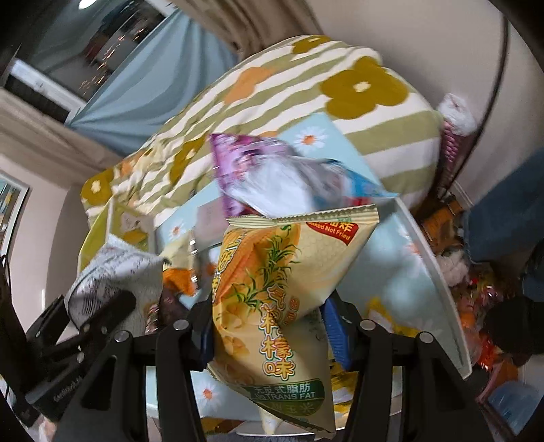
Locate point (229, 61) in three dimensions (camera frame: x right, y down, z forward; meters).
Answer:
(-0.298, -1.179, 1.061)

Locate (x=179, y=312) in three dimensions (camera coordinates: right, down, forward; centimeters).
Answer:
(-12.0, 10.5, 23.5)

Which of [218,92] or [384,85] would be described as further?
[218,92]

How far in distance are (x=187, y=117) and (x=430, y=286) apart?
114.4cm

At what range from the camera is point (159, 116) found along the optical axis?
4.000 feet

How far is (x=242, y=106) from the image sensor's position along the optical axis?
2.281ft

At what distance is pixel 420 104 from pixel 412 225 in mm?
473

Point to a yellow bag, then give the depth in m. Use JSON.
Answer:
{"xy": [272, 289], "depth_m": 0.089}

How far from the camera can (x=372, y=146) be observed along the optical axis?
432 millimetres

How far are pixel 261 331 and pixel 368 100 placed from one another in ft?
1.971

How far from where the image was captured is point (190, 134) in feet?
2.776

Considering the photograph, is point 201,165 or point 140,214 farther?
point 201,165

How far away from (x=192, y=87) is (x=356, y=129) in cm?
129.9

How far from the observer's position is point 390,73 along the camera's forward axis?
410mm

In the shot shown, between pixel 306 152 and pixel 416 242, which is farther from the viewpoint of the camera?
pixel 306 152

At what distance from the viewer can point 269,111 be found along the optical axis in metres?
0.633

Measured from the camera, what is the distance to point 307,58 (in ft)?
2.038

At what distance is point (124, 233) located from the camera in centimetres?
31.1
